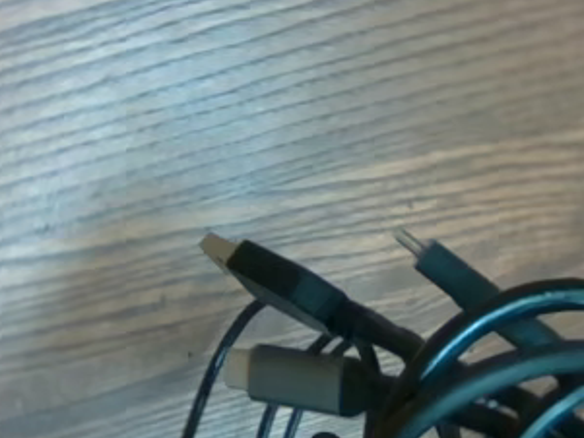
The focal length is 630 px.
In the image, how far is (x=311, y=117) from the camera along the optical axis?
31.2cm

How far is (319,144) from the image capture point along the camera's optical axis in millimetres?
314

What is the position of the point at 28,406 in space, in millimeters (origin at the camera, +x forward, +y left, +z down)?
(289, 114, 82)

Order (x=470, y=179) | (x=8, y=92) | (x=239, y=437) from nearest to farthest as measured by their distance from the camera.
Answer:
(x=8, y=92) < (x=239, y=437) < (x=470, y=179)

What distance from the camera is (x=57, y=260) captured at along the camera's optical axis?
0.953 feet

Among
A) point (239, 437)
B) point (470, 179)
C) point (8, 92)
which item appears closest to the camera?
point (8, 92)

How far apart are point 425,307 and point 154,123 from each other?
16.2 centimetres

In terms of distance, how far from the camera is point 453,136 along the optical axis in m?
0.329

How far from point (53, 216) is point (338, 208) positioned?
0.129 meters

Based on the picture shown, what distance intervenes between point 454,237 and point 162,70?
16.7 centimetres

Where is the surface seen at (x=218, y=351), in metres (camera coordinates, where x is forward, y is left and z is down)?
(0.305, 0.034, 0.063)

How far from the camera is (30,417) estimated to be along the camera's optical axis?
0.289 metres

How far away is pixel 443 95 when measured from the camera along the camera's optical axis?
0.327 metres

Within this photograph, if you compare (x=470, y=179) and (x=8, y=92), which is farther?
(x=470, y=179)

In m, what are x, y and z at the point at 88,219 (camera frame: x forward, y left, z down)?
(0.293, 0.088, 0.001)

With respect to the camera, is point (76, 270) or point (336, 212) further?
point (336, 212)

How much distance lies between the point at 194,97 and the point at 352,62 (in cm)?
7.9

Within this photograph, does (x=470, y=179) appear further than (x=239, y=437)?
Yes

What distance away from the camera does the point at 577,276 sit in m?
0.354

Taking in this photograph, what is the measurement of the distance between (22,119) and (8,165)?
0.021 meters

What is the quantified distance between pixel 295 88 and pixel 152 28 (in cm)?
6.9

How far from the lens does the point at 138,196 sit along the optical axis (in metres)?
0.297

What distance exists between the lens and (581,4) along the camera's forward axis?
0.343 meters
